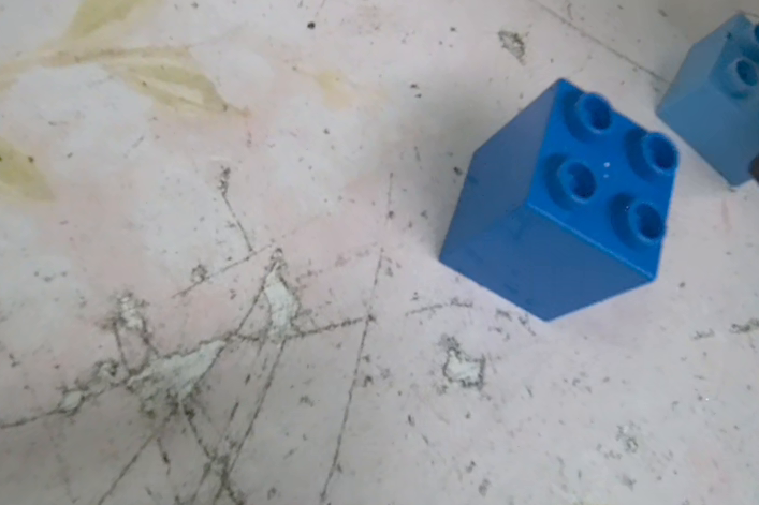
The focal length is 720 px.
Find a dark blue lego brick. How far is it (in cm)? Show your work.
Pixel: (555, 234)
Edge pixels: (514, 303), (622, 116)
Size in pixels = √((622 - 514)² + (303 - 116)²) = 216 px
Physical size ≈ 4.7 cm
Depth = focal length · physical size / size in pixels = 720 · 4.7 / 216 = 15.7 cm
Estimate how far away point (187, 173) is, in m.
0.16
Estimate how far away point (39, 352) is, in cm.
14.0
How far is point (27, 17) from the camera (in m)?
0.16
